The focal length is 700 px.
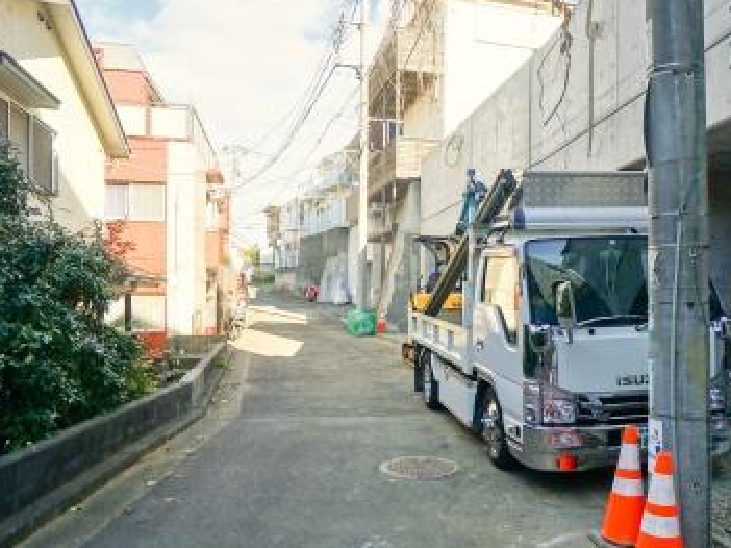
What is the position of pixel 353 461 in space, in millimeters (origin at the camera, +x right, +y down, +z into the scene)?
(-112, 1990, 7536)

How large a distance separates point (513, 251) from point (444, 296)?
3.78 m

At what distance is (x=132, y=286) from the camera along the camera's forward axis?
11.1 metres

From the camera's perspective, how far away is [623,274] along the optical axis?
6.32 metres

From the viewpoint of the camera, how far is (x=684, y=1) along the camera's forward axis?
13.4ft

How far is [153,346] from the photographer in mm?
15036

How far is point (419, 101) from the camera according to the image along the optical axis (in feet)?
90.1

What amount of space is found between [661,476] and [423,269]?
17365 mm

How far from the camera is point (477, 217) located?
7.89 metres

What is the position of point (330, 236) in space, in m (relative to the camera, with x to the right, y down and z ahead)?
(-2.22, -2.49, 46.24)

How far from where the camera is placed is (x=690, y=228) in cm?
413

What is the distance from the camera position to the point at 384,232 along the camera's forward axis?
30.6 meters

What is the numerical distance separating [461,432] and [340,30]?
11.2 meters

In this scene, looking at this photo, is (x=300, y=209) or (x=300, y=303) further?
(x=300, y=209)

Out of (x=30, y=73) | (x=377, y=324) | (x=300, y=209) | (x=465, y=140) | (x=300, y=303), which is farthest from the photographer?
(x=300, y=209)

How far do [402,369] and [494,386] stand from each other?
8.87 metres

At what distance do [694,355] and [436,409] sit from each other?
677cm

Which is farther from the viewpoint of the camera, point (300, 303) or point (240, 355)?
point (300, 303)

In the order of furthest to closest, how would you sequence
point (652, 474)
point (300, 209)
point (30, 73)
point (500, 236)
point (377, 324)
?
1. point (300, 209)
2. point (377, 324)
3. point (30, 73)
4. point (500, 236)
5. point (652, 474)

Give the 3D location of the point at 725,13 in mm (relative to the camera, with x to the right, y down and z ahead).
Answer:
(3914, -2833, 7080)

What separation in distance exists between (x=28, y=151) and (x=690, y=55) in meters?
9.82

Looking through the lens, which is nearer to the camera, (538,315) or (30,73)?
(538,315)

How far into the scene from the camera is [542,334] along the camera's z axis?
588 centimetres
